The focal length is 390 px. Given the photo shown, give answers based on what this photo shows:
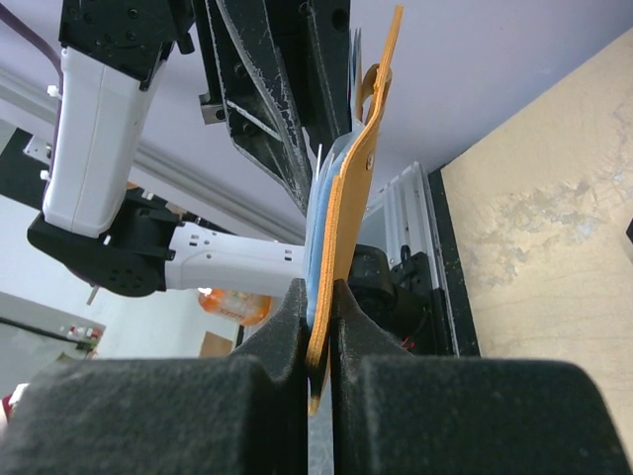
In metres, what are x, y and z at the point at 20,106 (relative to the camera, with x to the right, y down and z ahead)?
(-0.479, -0.216, 0.607)

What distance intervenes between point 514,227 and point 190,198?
56.3cm

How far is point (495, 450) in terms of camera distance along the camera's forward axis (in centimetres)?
3.0

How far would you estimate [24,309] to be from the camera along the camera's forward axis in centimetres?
234.3

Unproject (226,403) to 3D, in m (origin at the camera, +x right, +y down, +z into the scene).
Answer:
(-0.008, 0.013, 0.033)

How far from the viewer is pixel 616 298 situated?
1.158 feet

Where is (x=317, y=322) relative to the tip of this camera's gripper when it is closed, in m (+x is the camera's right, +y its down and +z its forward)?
(0.000, 0.004, -0.052)

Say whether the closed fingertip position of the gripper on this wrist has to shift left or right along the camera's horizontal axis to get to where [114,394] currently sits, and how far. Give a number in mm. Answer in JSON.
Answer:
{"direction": "left", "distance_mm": 17}

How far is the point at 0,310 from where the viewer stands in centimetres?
230.0

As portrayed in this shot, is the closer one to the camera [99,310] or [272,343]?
[272,343]

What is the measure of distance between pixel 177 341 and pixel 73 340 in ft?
2.05

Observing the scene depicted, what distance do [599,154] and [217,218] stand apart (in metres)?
0.64

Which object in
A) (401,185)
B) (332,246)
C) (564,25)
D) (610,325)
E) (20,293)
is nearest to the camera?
(332,246)

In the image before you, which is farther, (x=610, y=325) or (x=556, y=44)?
(x=556, y=44)

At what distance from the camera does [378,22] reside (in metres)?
0.52

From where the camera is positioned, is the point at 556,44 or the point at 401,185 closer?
the point at 556,44

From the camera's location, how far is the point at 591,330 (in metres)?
0.36

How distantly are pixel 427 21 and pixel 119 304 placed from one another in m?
2.61

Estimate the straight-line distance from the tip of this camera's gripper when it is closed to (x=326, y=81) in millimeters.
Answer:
87

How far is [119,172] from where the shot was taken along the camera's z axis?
33.8 centimetres

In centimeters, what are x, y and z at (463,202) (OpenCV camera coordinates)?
(20.8, -6.0, 57.4)

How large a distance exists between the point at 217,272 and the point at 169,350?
8.083 feet

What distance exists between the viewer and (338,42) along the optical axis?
16.9 cm

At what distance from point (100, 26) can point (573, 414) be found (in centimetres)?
30.2

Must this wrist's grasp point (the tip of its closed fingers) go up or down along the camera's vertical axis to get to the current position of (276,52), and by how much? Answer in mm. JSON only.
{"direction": "up", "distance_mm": 96}

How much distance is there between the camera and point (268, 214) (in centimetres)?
81.2

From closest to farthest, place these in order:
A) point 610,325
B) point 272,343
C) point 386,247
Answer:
point 272,343, point 610,325, point 386,247
